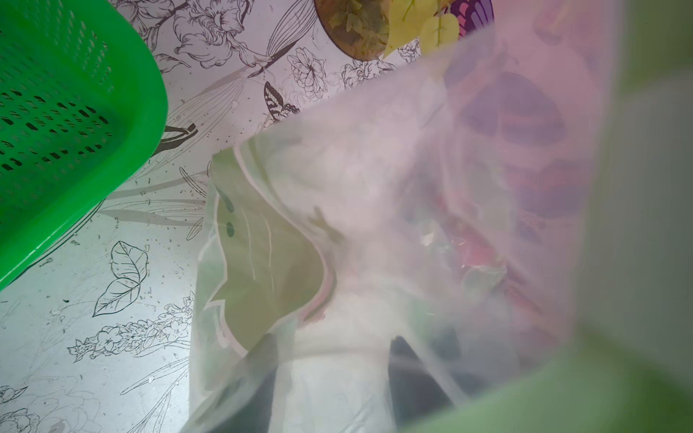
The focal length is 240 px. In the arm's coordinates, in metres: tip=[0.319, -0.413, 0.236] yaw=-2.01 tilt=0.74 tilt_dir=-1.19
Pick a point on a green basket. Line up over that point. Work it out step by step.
Green basket: pixel (83, 92)
Where the gripper would land: (234, 267)
Offset right in the image ~ -0.131 m
Offset up in the image ~ 0.159 m
Image right, in the arm's axes = (cos(yaw), sin(yaw)) = (cos(-2.01), sin(-2.01)) = (-0.425, -0.905)
Image up, in the arm's axes = (-sin(yaw), cos(yaw)) = (0.905, -0.425)
Move = offset right * image right + offset up * image up = -0.131 * (-0.425, -0.905) + 0.159 * (0.905, -0.425) = (0.200, 0.051) m
Goal = tip + move = (0.319, -0.413) + (0.200, 0.051) = (0.519, -0.362) m
Length of the move = sqrt(0.200**2 + 0.051**2) = 0.206 m
Lined up to begin with (within 0.02 m)? 0.206 >= 0.02, so no
